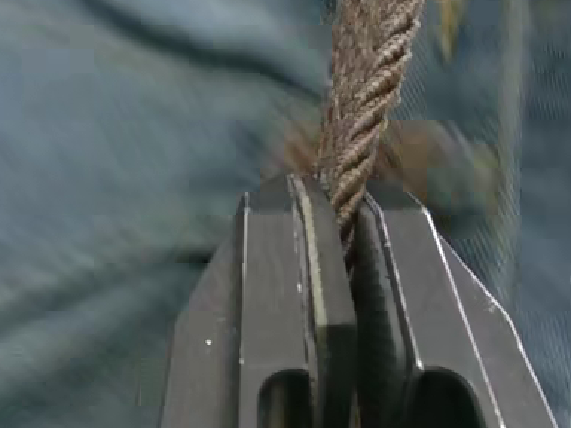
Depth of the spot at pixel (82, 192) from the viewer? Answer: Roughly 5.7 inches.
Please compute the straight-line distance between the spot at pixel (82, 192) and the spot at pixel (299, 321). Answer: Roughly 3.9 inches.
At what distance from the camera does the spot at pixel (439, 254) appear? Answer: Roughly 2.8 inches.
